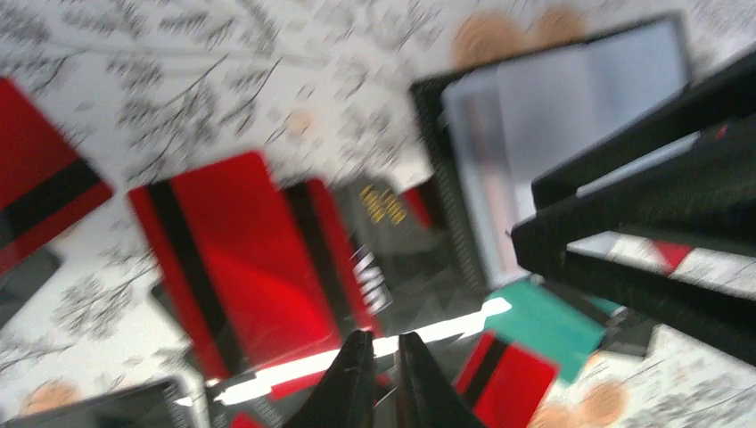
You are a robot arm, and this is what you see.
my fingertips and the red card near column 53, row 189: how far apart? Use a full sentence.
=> The red card near column 53, row 189 is located 13.7 centimetres from the end effector's fingertips.
